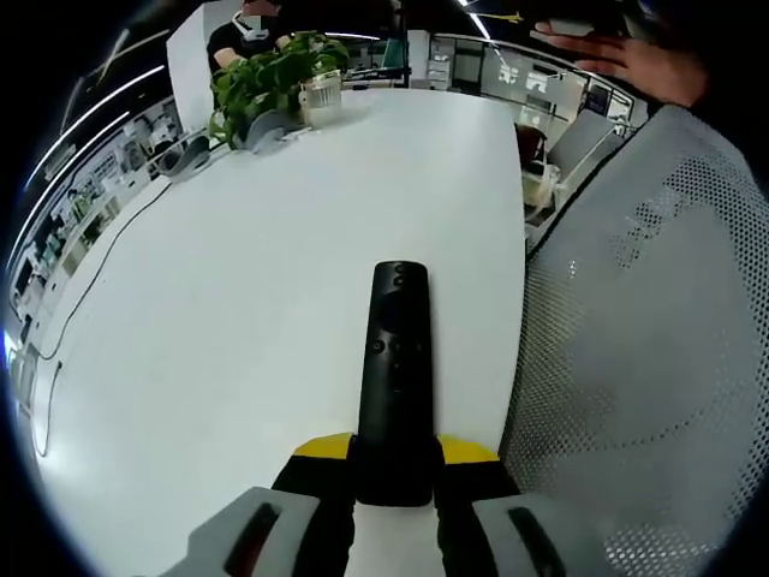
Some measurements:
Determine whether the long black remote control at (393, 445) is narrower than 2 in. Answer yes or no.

Yes

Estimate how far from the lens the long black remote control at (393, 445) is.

~9.9 cm

